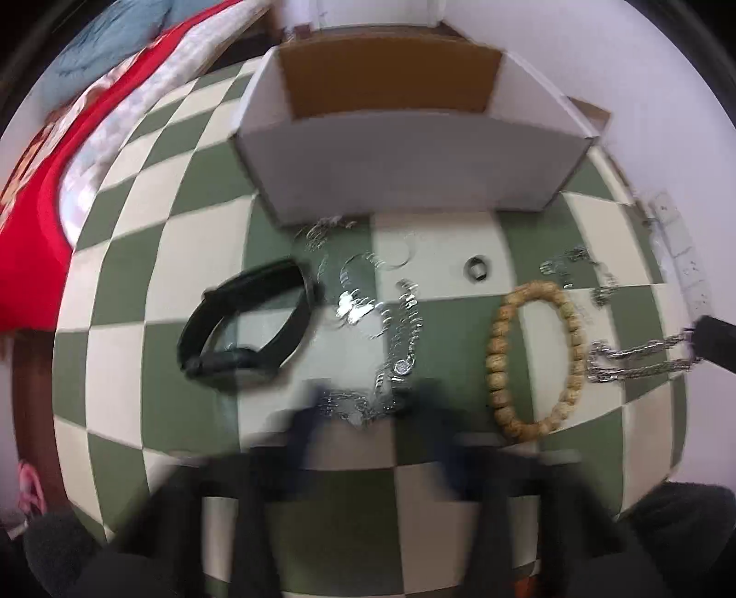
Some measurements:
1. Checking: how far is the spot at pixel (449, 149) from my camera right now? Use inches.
roughly 4.4 in
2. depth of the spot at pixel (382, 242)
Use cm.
roughly 15.0 cm
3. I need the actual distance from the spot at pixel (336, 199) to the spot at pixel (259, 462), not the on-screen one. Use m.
roughly 0.126 m
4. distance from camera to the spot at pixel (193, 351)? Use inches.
roughly 4.6 in
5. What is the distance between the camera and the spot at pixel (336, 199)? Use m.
roughly 0.140 m
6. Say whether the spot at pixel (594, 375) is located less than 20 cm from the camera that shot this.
yep
